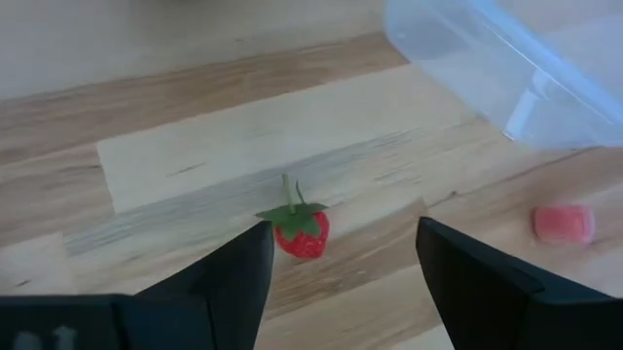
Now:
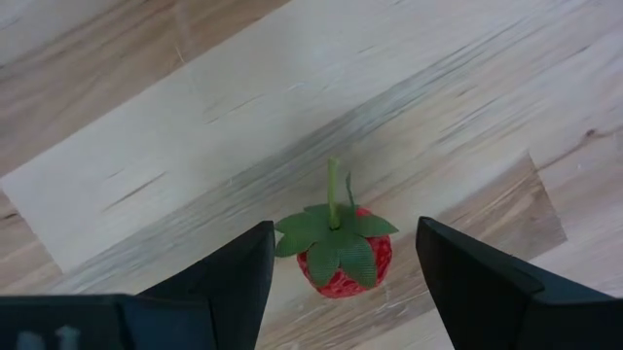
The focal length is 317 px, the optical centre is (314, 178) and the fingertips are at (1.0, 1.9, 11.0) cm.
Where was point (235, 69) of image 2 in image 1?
[270, 114]
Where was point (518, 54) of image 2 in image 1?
[421, 143]
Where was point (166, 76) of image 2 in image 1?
[229, 108]
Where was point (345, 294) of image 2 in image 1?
[304, 254]
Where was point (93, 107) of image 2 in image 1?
[177, 114]
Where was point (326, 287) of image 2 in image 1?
[292, 243]
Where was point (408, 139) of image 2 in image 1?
[356, 175]
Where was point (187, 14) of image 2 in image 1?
[251, 79]
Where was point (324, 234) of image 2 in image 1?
[288, 218]
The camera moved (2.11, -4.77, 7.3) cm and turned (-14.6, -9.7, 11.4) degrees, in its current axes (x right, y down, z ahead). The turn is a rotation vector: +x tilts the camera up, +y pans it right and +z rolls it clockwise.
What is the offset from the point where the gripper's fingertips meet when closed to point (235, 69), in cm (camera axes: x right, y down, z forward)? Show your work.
In image 1: (270, 114)
Lens distortion: small
With the camera's turn undone = (270, 114) rotated by (14.6, 9.7, -11.4) degrees = (301, 31)
Parallax in x = 301 - 235 = 66 px
Pixels from centre = 301 - 314 = -13 px
Depth = (focal length × move right - pixels from centre × move ahead) / parallax = (317 × 2.11 - (-13) × 7.3) / 66 = (668.87 - (-94.9)) / 66 = 763.77 / 66 = 11.6 cm
Right of the camera = (x - centre x) × depth / focal length = (235 - 314) × 11.6 / 317 = -2.9 cm
Down from the camera = (y - centre y) × depth / focal length = (69 - 178) × 11.6 / 317 = -4.0 cm
From the fingertips = (right, down, depth) - fingertips = (-2.9, -4.0, 11.6) - (1.0, 1.9, 11.0) = (-3.9, -5.9, 0.6) cm
Would the fingertips close on that exact spot? no
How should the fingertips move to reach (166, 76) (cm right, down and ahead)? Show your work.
In image 1: (229, 108)
Lens distortion: small
With the camera's turn undone = (229, 108) rotated by (14.6, 9.7, -11.4) degrees = (259, 35)
Parallax in x = 259 - 166 = 93 px
Pixels from centre = 259 - 314 = -55 px
Depth = (focal length × move right - pixels from centre × move ahead) / parallax = (317 × 2.11 - (-55) × 7.3) / 93 = (668.87 - (-401.5)) / 93 = 1070.37 / 93 = 11.5 cm
Right of the camera = (x - centre x) × depth / focal length = (166 - 314) × 11.5 / 317 = -5.4 cm
Down from the camera = (y - centre y) × depth / focal length = (76 - 178) × 11.5 / 317 = -3.7 cm
From the fingertips = (right, down, depth) - fingertips = (-5.4, -3.7, 11.5) - (1.0, 1.9, 11.0) = (-6.4, -5.6, 0.5) cm
Would the fingertips close on that exact spot? no
